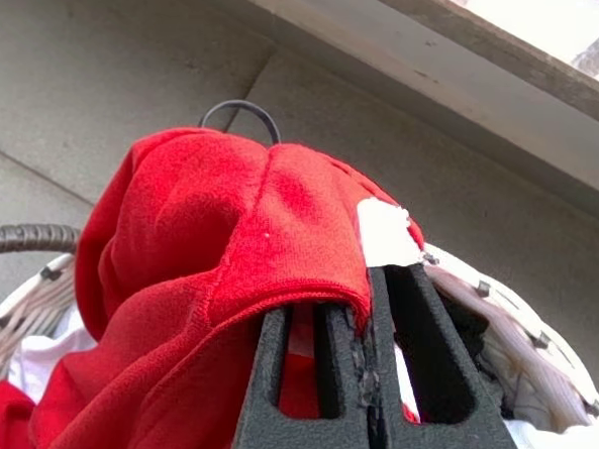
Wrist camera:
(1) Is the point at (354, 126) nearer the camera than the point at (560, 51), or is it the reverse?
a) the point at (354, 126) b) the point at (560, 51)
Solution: b)
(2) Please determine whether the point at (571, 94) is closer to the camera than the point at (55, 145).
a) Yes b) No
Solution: a)
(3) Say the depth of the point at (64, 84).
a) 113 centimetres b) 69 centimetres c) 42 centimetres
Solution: b)
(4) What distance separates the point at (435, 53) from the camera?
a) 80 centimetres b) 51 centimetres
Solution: b)
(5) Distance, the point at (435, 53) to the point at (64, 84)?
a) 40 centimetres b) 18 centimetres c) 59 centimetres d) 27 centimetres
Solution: a)
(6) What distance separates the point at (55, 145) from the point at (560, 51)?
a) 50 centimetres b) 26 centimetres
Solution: a)
